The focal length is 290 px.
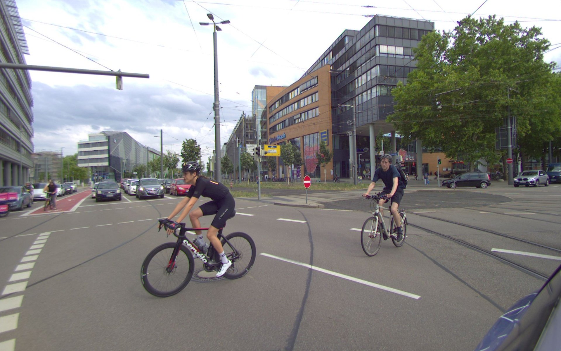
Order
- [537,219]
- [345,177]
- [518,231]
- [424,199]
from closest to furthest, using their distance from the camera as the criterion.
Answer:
1. [518,231]
2. [537,219]
3. [424,199]
4. [345,177]

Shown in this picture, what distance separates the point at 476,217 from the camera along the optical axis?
9.55 metres

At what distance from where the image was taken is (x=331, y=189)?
28.2m

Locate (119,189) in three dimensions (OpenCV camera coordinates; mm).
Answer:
(-11960, 1231, 22058)

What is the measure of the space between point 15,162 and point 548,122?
2968 inches

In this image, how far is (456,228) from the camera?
26.3 ft

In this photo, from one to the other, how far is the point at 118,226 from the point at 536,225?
12537 millimetres

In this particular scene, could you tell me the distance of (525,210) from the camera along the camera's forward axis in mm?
10902

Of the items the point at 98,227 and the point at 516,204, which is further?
the point at 516,204

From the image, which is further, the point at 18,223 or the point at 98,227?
the point at 18,223

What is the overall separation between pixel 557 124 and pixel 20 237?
54670 mm

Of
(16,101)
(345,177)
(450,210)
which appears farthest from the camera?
(345,177)

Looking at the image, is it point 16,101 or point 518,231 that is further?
point 16,101

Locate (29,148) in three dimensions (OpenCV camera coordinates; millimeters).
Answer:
(-48338, -4442, 56582)

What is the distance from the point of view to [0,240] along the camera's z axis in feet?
27.3

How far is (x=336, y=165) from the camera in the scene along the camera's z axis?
61.2 meters

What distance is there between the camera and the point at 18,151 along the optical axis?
42.4 m

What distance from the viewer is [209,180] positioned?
3.96 m

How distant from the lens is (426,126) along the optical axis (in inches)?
1514

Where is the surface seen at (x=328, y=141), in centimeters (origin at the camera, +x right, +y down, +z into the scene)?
(1042, -594, 5880)

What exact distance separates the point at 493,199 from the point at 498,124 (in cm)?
3065

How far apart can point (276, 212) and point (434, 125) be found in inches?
1332

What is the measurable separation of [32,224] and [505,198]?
22.2 metres
